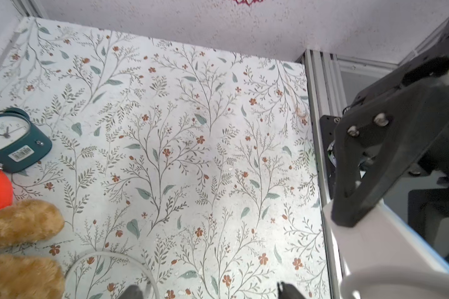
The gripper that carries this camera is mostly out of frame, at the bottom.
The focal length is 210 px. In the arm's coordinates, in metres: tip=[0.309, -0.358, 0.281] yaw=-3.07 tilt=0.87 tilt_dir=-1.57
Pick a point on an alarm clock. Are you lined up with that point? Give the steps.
Alarm clock: at (13, 144)
Where the gripper would land if lowered straight down: (202, 278)
Error right in the picture ≈ -0.311 m
Error up in the picture ≈ 0.187 m
Picture right, in the arm's axes = (cos(yaw), sin(yaw)) = (cos(-3.07), sin(-3.07)) = (-0.997, -0.072)
Picture up, in the arm's axes = (-sin(yaw), cos(yaw)) = (0.072, -0.997)
Move = error right × picture right + error up × picture up = -0.311 × (-0.997, -0.072) + 0.187 × (0.072, -0.997) = (0.324, -0.164) m
New position = tip + move = (0.309, -0.358) + (0.324, -0.164) = (0.633, -0.522) m
Distance to move = √(0.324² + (-0.164)²) = 0.363 m
Lined up (within 0.02 m)? 0.363 ≥ 0.02, so no
